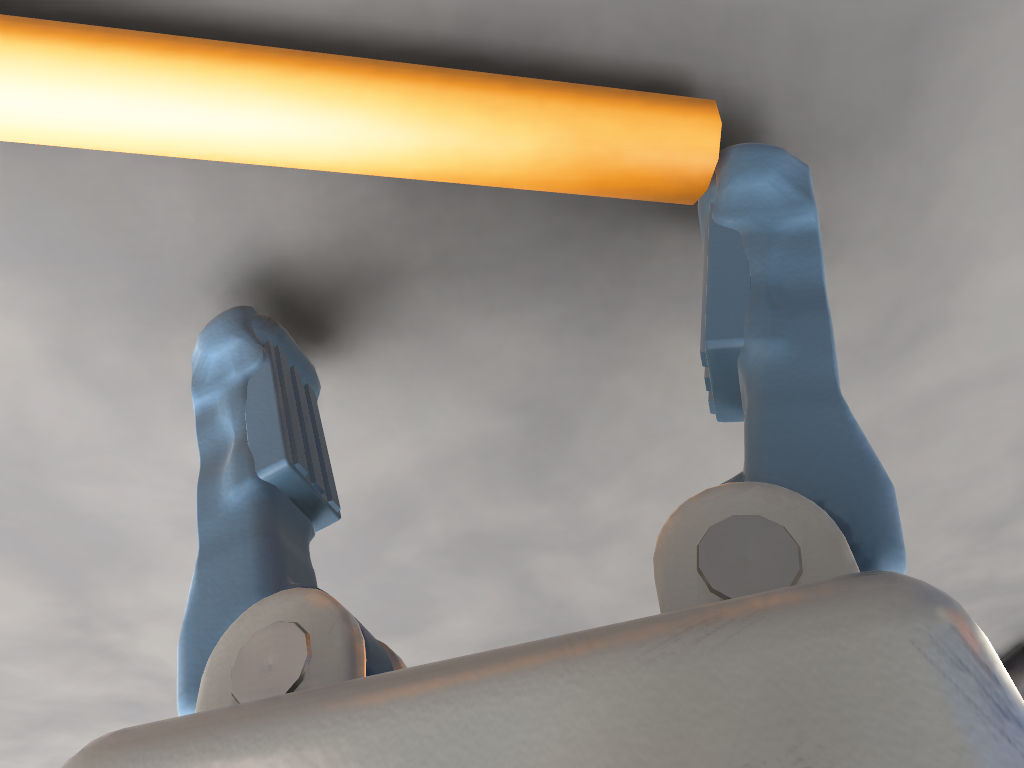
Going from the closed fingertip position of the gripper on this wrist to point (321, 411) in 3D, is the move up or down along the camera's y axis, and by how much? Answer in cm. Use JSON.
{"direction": "down", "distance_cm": 2.5}

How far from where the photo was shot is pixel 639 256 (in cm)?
13.0

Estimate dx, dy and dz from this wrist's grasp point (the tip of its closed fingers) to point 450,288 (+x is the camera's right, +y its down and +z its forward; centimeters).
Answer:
(-0.8, 0.0, 1.1)

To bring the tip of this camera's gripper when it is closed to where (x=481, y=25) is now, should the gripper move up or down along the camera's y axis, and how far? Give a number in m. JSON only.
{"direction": "up", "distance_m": 0.033}

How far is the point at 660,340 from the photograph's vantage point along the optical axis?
146 mm

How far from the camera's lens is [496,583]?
0.703 feet

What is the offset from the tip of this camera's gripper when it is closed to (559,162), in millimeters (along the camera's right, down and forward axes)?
(11, -13, -24)

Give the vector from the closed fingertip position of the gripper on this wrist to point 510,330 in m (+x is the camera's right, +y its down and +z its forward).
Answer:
(0.004, 0.008, 0.019)

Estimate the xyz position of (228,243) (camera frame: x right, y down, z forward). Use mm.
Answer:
(-50, -25, 121)

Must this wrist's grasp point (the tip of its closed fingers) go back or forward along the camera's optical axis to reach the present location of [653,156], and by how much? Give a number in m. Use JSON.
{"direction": "back", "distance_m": 0.023}

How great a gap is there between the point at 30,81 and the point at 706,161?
0.292ft

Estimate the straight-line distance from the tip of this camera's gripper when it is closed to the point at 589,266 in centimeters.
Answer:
2.1

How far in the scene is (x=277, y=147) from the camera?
9.3 cm

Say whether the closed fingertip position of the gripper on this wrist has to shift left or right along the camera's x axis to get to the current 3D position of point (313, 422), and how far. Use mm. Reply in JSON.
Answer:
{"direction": "left", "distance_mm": 30}

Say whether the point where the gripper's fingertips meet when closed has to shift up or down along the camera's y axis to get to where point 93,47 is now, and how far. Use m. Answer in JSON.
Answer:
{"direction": "up", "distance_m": 0.023}

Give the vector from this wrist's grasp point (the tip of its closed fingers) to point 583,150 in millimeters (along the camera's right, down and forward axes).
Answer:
(14, -14, -25)

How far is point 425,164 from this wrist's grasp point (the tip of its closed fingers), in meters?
0.029

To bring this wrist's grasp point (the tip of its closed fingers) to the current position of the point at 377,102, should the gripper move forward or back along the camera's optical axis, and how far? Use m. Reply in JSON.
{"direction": "back", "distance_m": 0.030}
